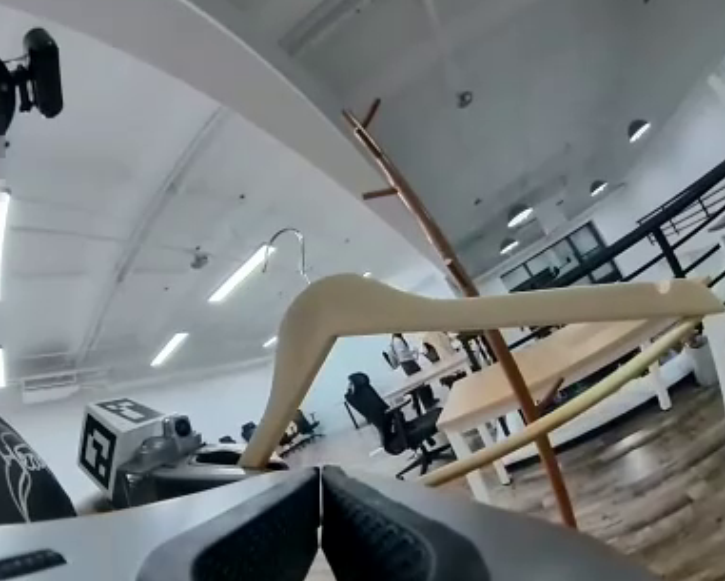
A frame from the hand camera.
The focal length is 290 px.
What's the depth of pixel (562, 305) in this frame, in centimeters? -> I'd say 16.1 cm.
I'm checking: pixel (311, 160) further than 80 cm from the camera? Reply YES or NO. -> YES.
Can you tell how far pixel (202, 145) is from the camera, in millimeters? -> It's about 2160 mm away.
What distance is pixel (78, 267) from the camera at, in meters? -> Around 2.310 m.
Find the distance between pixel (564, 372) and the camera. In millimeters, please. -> Maybe 911 mm.
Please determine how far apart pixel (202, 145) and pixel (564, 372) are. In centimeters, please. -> The distance is about 288.4 cm.
